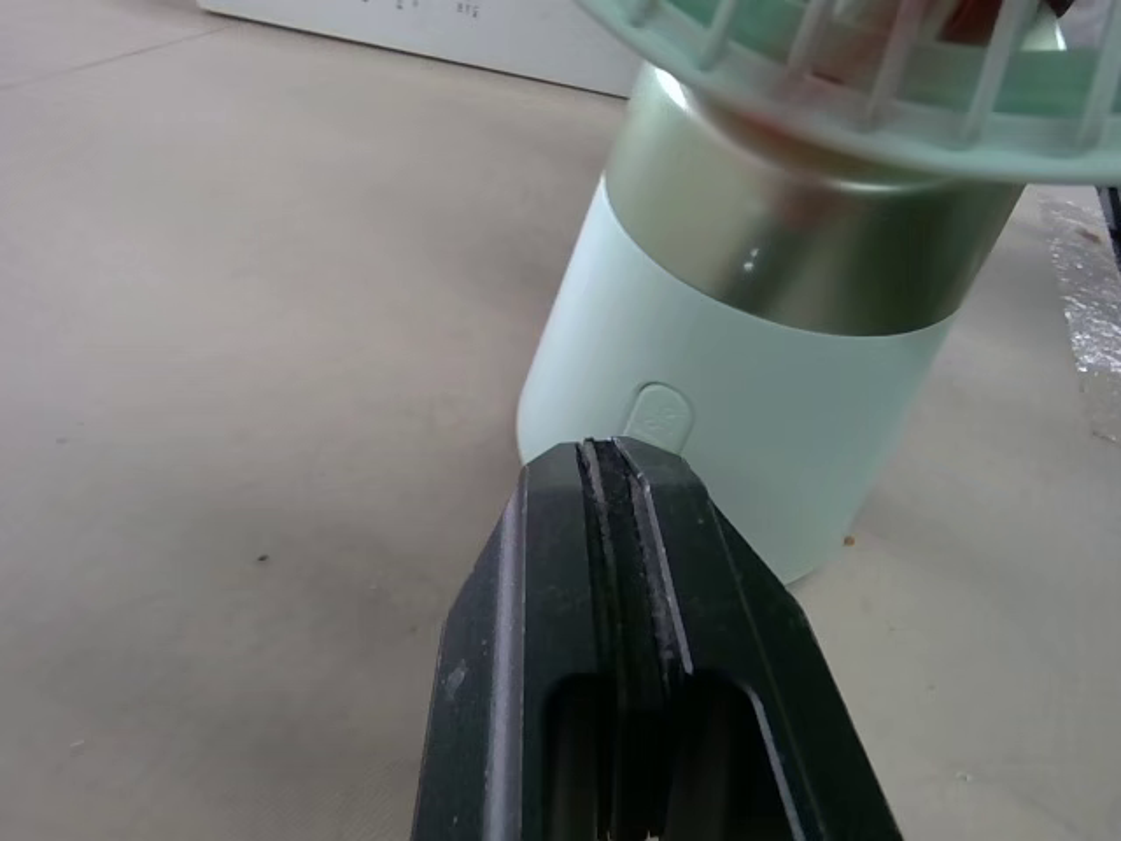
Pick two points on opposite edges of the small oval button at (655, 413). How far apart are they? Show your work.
True size ≈ 1.0 cm
Opposite edges: (632, 405), (691, 426)
Size in the image = √((691 − 632)² + (426 − 405)²) = 63 px
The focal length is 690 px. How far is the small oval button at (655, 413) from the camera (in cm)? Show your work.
Depth = focal length × true size / size in the image = 690 × 1.0 / 63 = 11.0 cm
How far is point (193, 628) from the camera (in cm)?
10.8
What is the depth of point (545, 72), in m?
0.31
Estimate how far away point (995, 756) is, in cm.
11.8
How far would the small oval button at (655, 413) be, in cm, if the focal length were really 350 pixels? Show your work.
Depth = focal length × true size / size in the image = 350 × 1.0 / 63 = 5.6 cm
